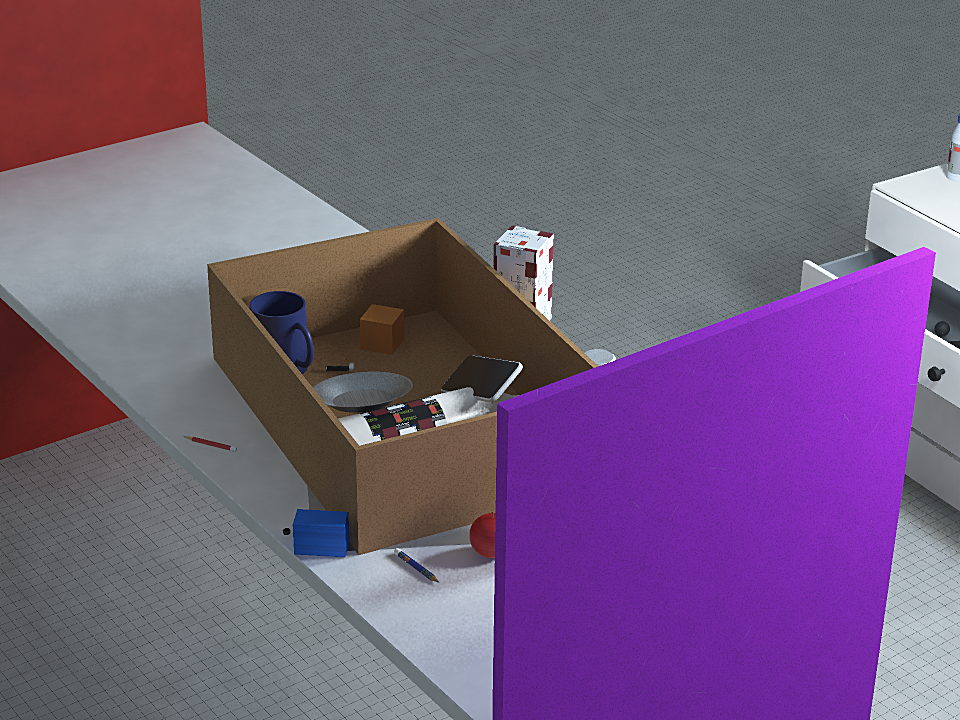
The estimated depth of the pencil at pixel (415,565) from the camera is 2.60 m.
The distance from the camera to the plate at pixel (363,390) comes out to 2.86 m.
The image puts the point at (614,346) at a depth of 4.43 m.
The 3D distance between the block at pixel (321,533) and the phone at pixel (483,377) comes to 0.39 m.
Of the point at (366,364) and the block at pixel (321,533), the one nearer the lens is the block at pixel (321,533).
